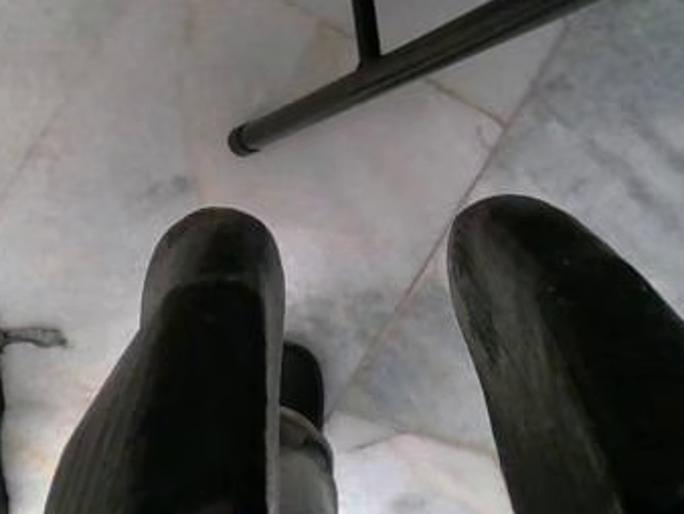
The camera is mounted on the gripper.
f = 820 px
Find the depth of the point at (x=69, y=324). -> about 65.0 centimeters
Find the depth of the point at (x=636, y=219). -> about 66.7 centimeters
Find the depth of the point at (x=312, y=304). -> about 65.5 centimeters
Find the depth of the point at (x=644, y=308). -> about 7.5 centimeters
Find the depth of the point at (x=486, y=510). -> about 65.9 centimeters
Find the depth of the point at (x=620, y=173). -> about 66.6 centimeters
